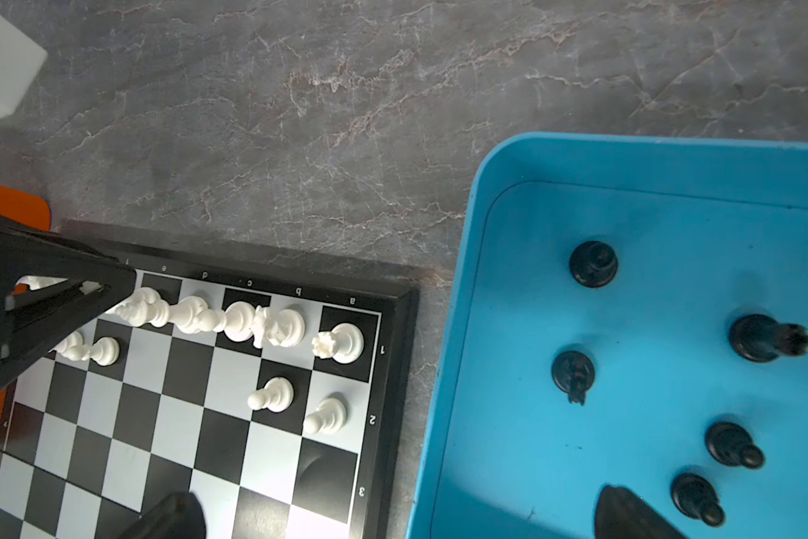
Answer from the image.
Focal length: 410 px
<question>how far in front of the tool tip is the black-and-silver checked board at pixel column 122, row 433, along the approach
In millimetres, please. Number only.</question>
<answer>119</answer>
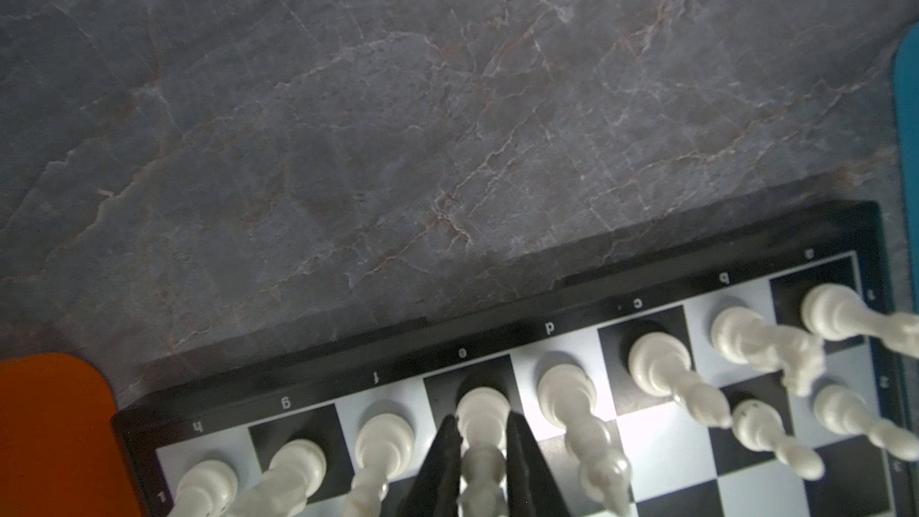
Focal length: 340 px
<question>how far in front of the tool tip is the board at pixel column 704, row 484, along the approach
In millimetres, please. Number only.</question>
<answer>11</answer>
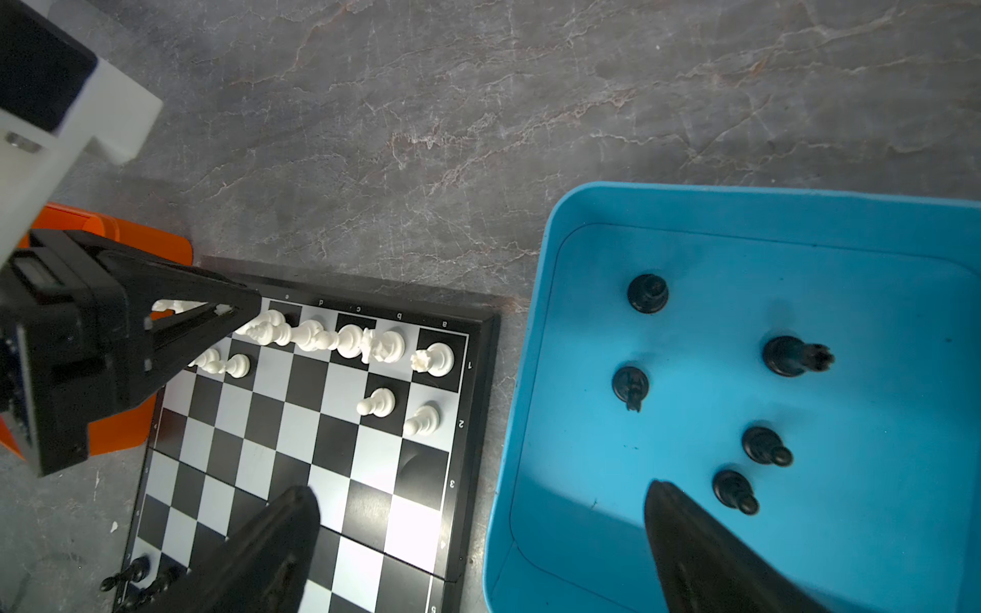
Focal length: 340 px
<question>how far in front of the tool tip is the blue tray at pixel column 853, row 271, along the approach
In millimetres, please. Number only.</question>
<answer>84</answer>
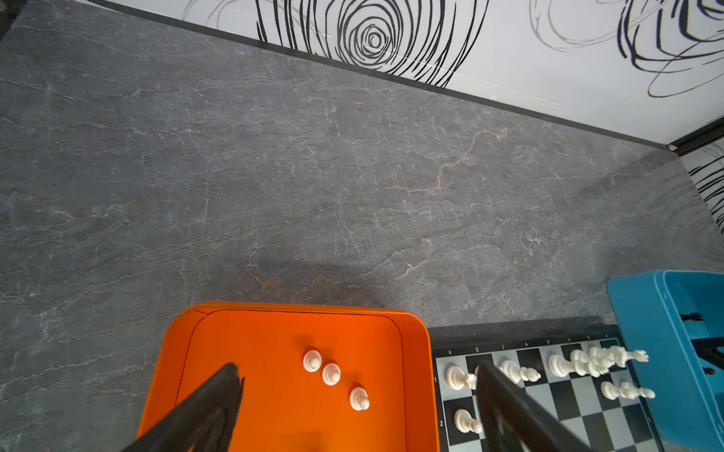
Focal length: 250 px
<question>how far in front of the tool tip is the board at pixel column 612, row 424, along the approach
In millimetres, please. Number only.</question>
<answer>87</answer>
